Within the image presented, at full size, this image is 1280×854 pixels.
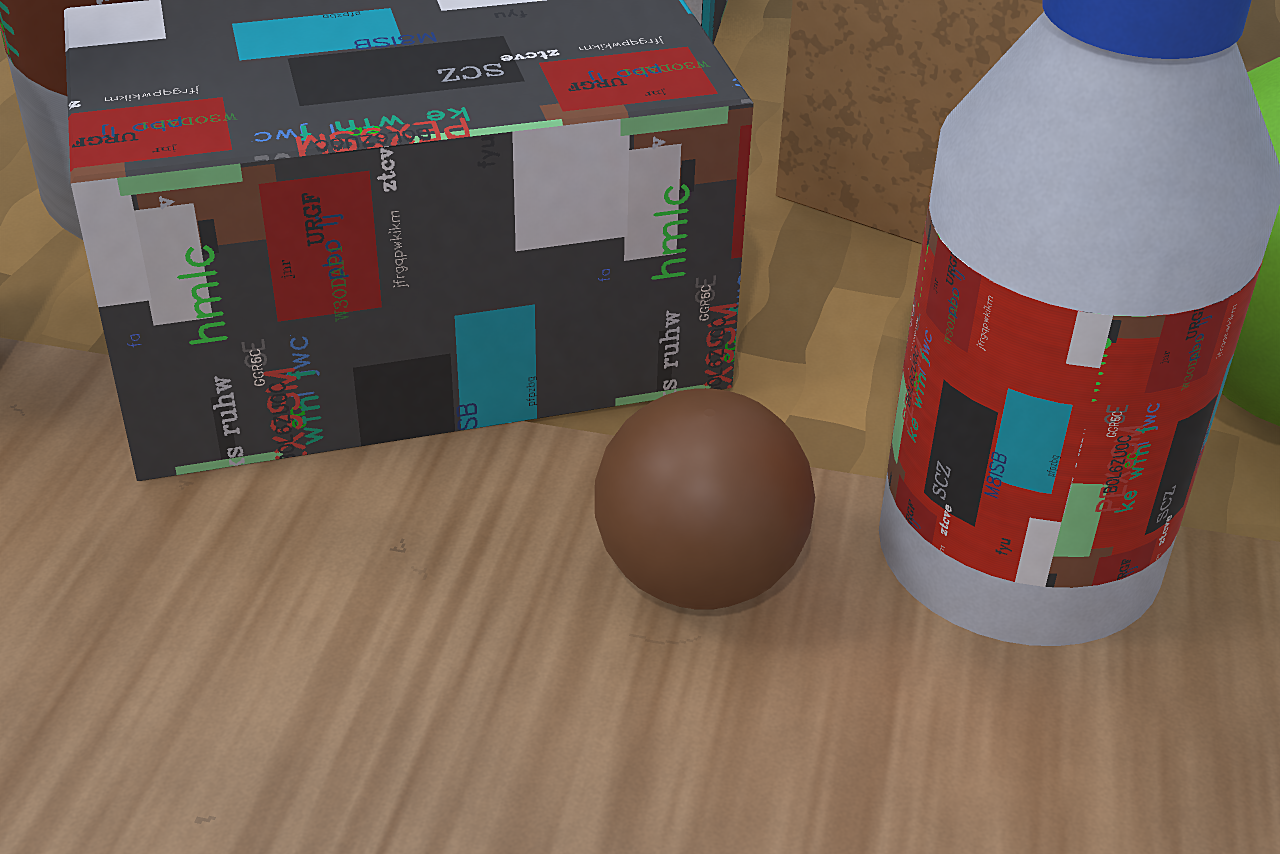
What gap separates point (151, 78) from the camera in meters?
0.32

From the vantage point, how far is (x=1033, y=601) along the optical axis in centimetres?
29.7

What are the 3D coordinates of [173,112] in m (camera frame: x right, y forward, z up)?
(-0.085, 0.306, 0.057)

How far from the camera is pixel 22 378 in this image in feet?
1.17

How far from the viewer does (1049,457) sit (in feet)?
0.91

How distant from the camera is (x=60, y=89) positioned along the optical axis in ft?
1.22

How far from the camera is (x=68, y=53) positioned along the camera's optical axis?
0.32 metres

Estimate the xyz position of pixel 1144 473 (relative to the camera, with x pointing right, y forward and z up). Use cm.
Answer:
(8.4, 28.0, -0.8)

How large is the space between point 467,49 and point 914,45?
0.11 metres

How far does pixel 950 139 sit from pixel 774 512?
0.226 feet

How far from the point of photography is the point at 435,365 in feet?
1.09

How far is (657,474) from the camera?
0.936 feet

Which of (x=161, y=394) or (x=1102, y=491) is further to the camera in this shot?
(x=161, y=394)

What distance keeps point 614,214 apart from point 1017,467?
0.09 metres

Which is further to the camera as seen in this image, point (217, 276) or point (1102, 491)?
point (217, 276)

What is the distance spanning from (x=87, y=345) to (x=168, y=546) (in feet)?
0.24
